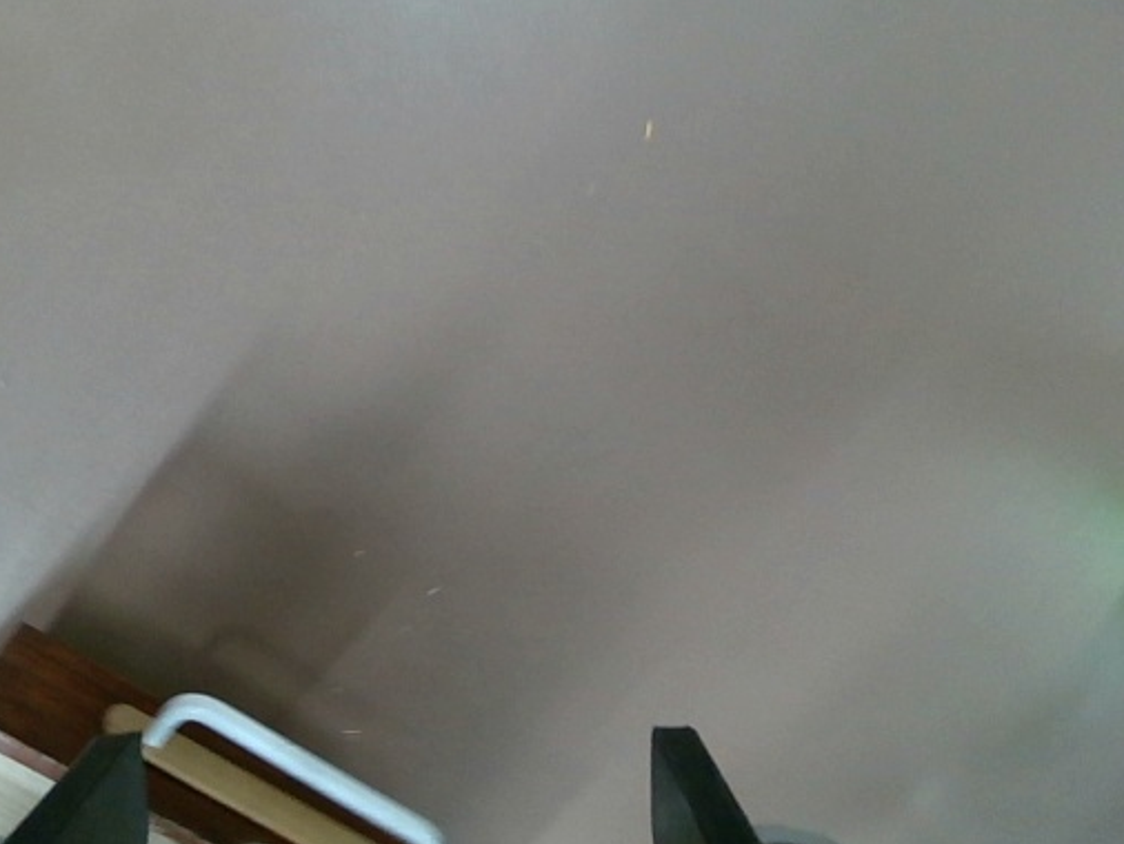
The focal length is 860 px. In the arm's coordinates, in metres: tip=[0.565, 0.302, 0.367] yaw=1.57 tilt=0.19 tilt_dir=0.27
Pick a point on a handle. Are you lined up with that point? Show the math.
Handle: at (181, 709)
Spot straight below the gripper: (398, 347)
Error right in the image ≈ -0.109 m
Error up in the image ≈ -0.140 m
Image right, in the arm's axes = (cos(yaw), sin(yaw)) = (cos(1.57), sin(1.57)) = (0.001, 1.000)
Image up, in the arm's axes = (-sin(yaw), cos(yaw)) = (-1.000, 0.001)
Move = error right * image right + error up * image up = -0.109 * (0.001, 1.000) + (-0.140) * (-1.000, 0.001) = (0.140, -0.109) m
Goal = tip + move = (0.565, 0.302) + (0.140, -0.109) = (0.705, 0.193) m
Length of the move = sqrt(0.140^2 + (-0.109)^2) = 0.177 m
Lined up (within 0.02 m)? 0.177 >= 0.02, so no
